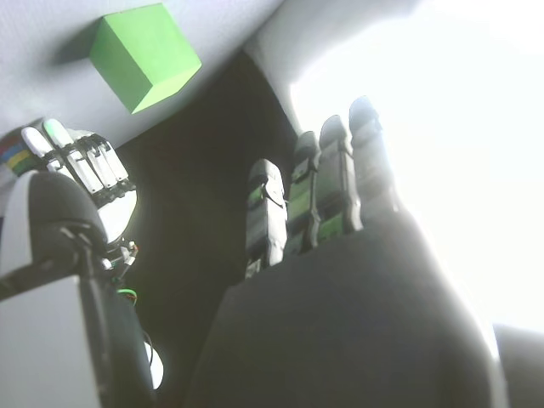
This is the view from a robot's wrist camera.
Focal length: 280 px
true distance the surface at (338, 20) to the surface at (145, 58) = 0.34m
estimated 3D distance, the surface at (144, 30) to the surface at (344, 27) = 0.33m
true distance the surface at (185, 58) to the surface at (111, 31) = 0.06m
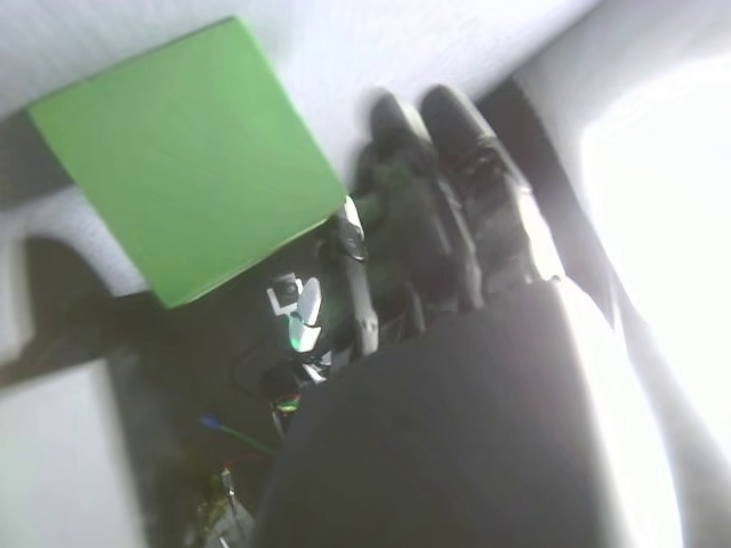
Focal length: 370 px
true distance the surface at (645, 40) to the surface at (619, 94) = 0.07m
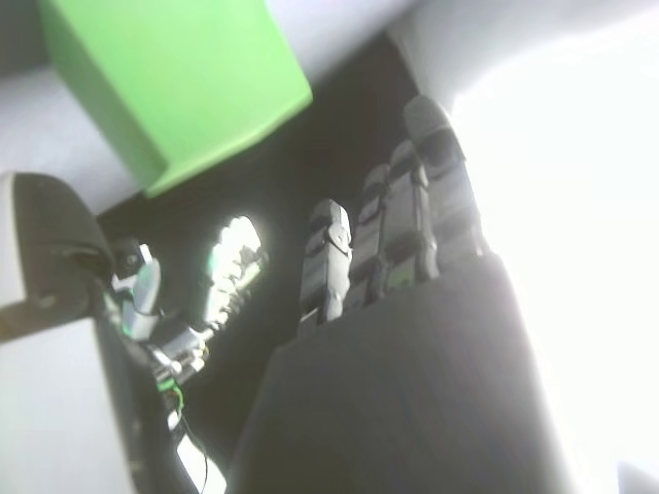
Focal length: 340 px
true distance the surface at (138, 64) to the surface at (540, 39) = 0.36m
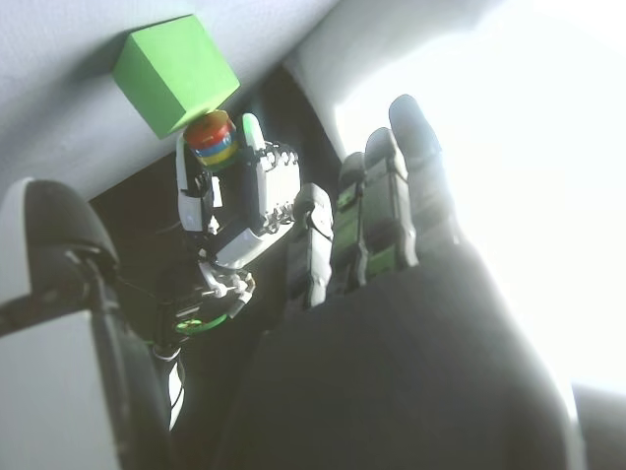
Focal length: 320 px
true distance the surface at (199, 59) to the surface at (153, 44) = 0.03m
